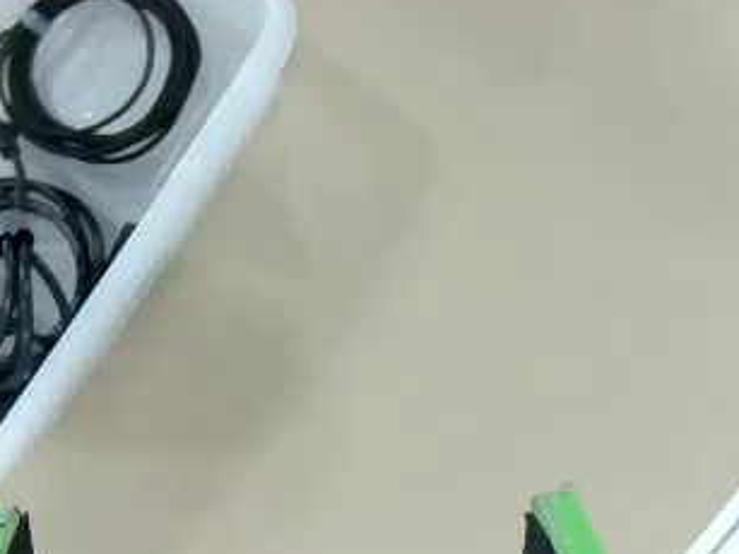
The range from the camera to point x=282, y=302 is 50.1 cm.
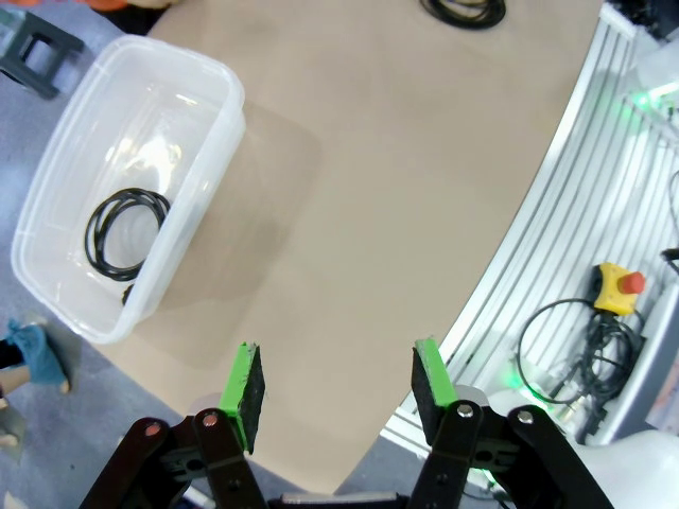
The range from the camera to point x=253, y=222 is 46.9 cm.
